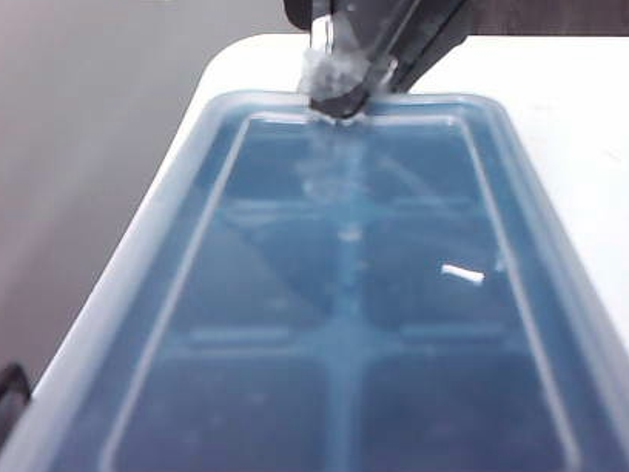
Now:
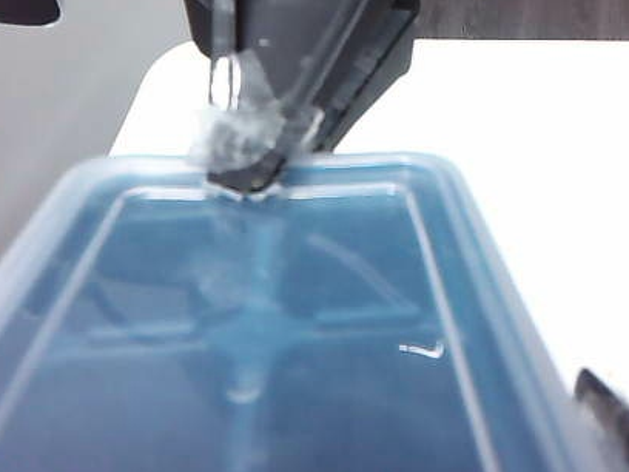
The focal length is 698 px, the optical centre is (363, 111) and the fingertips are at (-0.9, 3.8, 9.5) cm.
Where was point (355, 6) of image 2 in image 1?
out of view
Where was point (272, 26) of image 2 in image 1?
out of view
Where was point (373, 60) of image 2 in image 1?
[436, 26]
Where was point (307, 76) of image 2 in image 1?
[385, 33]
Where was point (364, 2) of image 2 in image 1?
out of view
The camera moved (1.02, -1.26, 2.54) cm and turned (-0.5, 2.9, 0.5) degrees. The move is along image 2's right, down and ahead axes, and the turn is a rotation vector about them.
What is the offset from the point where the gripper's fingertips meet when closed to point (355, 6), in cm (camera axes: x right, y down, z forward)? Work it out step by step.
In image 1: out of view, so can't triangulate
Depth by eye: about 14.6 cm
Right of the camera = (x - centre x) * depth / focal length = (355 - 363) * 14.6 / 698 = -0.2 cm
Down from the camera = (y - centre y) * depth / focal length = (6 - 111) * 14.6 / 698 = -2.2 cm
From the fingertips = (right, down, depth) - fingertips = (-0.2, -2.2, 14.6) - (-0.9, 3.8, 9.5) = (0.7, -6.0, 5.1) cm
Is that point where the fingertips would close? no
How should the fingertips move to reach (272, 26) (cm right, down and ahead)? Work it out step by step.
In image 1: out of view, so can't triangulate
Depth by eye: about 14.4 cm
Right of the camera = (x - centre x) * depth / focal length = (272 - 363) * 14.4 / 698 = -1.9 cm
Down from the camera = (y - centre y) * depth / focal length = (26 - 111) * 14.4 / 698 = -1.8 cm
From the fingertips = (right, down, depth) - fingertips = (-1.9, -1.8, 14.4) - (-0.9, 3.8, 9.5) = (-1.0, -5.6, 4.9) cm
Is that point where the fingertips would close? no
